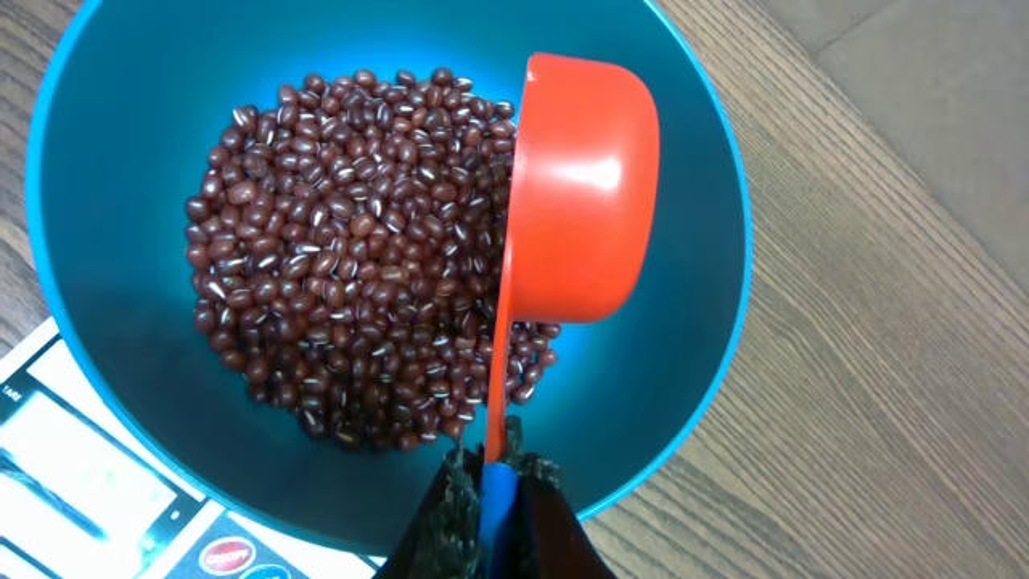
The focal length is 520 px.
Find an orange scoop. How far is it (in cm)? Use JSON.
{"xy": [584, 177], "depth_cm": 9.8}
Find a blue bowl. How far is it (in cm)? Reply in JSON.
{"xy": [158, 63], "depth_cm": 12.5}
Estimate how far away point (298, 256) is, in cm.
14.9
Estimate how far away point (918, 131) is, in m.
0.327
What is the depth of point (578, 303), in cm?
10.9
